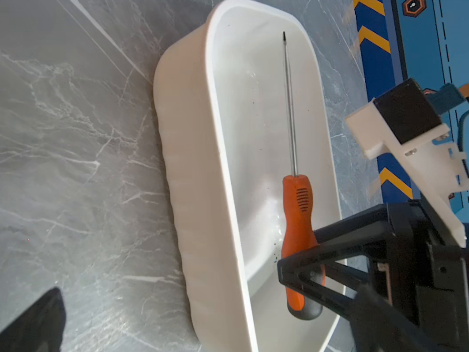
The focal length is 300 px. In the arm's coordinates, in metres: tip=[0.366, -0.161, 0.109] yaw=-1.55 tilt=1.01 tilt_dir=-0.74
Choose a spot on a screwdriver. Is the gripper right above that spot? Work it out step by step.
Screwdriver: at (298, 239)
Going straight down, the gripper lands at: (73, 264)
Error right in the picture ≈ 0.142 m
Error up in the picture ≈ 0.003 m
Picture right, in the arm's axes = (cos(yaw), sin(yaw)) = (cos(-1.55), sin(-1.55)) = (0.021, -1.000)
Picture up, in the arm's axes = (-sin(yaw), cos(yaw)) = (1.000, 0.021)
Move = error right · picture right + error up · picture up = 0.142 · (0.021, -1.000) + 0.003 · (1.000, 0.021) = (0.006, -0.142) m
Target = tip + move = (0.366, -0.161) + (0.006, -0.142) = (0.372, -0.303) m
Length of the move = √(0.006² + (-0.142)²) = 0.142 m
Lined up (within 0.02 m)? 0.142 ≥ 0.02, so no
